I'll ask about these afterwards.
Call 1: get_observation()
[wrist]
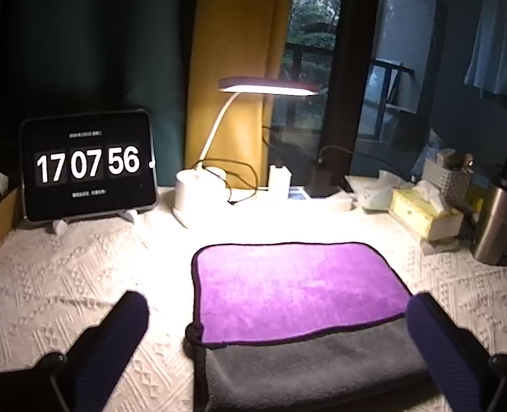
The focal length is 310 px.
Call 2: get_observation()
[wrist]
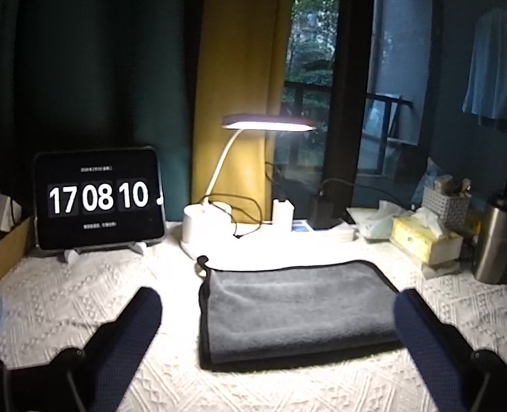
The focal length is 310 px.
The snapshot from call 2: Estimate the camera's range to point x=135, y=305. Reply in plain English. The scene depth at point x=135, y=305 is 3.9 inches.
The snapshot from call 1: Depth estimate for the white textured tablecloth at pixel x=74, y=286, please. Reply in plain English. The distance between the lens and the white textured tablecloth at pixel x=74, y=286 is 14.0 inches.
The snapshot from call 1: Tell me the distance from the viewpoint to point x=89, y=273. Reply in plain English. Relative to the camera, point x=89, y=273 sits at a depth of 15.1 inches.
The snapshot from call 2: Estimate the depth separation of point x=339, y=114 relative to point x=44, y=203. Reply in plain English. Taking point x=44, y=203 as the reference, point x=339, y=114 is farther away by 10.2 inches.
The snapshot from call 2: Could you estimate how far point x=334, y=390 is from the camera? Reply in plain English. Point x=334, y=390 sits 11.3 inches from the camera.
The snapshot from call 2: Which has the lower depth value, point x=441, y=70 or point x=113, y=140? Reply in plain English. Between point x=441, y=70 and point x=113, y=140, the one more in the foreground is point x=113, y=140.
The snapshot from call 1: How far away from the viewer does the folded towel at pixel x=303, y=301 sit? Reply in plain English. The range from the camera to the folded towel at pixel x=303, y=301 is 15.1 inches.
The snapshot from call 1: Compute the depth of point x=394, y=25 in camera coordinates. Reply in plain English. Relative to the camera, point x=394, y=25 sits at a depth of 85.0 inches.
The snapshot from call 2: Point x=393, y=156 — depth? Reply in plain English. Point x=393, y=156 lies at roughly 91.5 inches from the camera.
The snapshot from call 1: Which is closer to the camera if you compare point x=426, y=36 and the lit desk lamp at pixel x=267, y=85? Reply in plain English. In the comparison between point x=426, y=36 and the lit desk lamp at pixel x=267, y=85, the closer to the camera is the lit desk lamp at pixel x=267, y=85.
